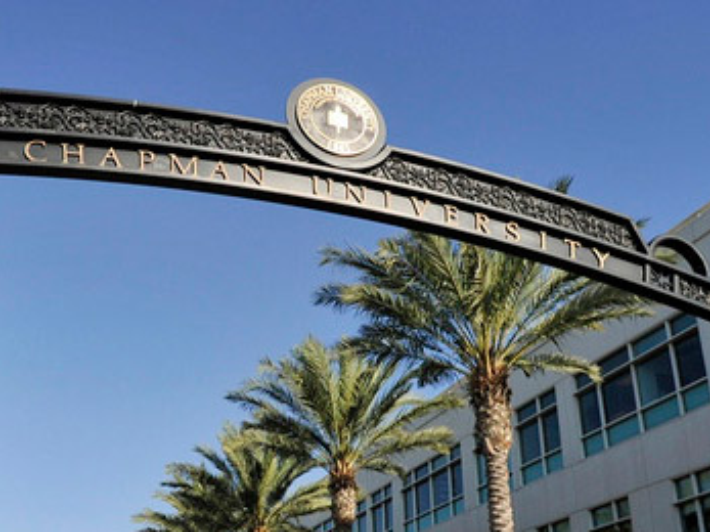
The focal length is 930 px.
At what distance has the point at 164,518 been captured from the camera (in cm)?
3752

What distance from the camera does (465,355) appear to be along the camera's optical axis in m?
18.8

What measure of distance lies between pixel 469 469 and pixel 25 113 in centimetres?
2729

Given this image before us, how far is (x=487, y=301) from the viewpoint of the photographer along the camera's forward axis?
18126 millimetres

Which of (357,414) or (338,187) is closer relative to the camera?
(338,187)

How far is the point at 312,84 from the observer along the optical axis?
487cm

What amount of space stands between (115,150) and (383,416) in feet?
68.0

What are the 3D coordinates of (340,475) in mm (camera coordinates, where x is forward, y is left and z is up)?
(25102, 356, -5637)

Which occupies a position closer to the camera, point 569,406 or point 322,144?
point 322,144

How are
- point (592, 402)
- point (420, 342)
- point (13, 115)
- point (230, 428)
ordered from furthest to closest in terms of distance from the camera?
point (230, 428), point (592, 402), point (420, 342), point (13, 115)

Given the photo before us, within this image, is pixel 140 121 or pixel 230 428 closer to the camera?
pixel 140 121

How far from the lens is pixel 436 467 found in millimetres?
32968

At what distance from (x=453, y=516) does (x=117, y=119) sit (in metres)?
28.2

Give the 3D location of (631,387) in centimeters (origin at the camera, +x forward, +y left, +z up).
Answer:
(2248, -681, -300)

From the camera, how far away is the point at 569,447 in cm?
2453

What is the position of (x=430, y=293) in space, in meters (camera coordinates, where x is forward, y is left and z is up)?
(18.70, -1.54, -0.56)

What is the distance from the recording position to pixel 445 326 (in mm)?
18839

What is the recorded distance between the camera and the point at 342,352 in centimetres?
2027

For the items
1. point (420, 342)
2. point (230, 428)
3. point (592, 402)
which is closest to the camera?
point (420, 342)

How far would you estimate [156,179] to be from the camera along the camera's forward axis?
4503mm

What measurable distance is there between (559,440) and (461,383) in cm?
332

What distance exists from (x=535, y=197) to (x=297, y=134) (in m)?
1.48

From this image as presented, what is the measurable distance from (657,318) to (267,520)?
51.5 ft
